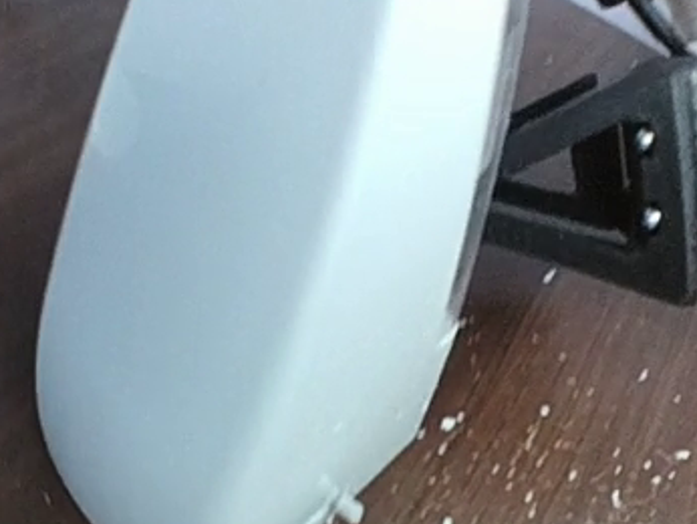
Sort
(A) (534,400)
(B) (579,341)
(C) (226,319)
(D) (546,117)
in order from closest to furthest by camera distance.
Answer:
1. (C) (226,319)
2. (D) (546,117)
3. (A) (534,400)
4. (B) (579,341)

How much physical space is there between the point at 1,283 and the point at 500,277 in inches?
8.42

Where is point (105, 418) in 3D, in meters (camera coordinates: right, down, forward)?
(-0.059, 0.038, 0.153)

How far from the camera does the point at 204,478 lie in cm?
14.3

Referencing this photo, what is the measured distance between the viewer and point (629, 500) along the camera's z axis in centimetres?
24.1

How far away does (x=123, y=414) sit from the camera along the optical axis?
5.88 inches

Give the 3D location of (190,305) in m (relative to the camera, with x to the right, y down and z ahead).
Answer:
(-0.032, 0.009, 0.135)

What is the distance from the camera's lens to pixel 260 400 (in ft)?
0.438

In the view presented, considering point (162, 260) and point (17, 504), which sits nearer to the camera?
point (162, 260)

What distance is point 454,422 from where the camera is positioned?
9.71 inches

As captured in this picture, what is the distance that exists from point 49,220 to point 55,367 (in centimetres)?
12.0

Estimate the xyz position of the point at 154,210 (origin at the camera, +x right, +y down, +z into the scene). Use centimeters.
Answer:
(-3.9, -1.1, 13.4)

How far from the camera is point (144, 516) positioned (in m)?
0.156

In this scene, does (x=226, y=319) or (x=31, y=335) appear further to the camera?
(x=31, y=335)

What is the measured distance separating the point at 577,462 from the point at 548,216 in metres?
0.115

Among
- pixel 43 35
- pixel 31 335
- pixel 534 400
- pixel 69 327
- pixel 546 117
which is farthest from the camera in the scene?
pixel 43 35

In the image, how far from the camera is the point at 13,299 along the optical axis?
234 millimetres

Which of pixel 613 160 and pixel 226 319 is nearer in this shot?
pixel 226 319

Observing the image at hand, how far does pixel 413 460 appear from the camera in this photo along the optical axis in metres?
0.232

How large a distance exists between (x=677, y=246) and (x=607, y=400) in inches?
4.94

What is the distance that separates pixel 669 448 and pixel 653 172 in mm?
152

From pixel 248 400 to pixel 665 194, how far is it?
118mm

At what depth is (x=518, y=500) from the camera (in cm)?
23.1
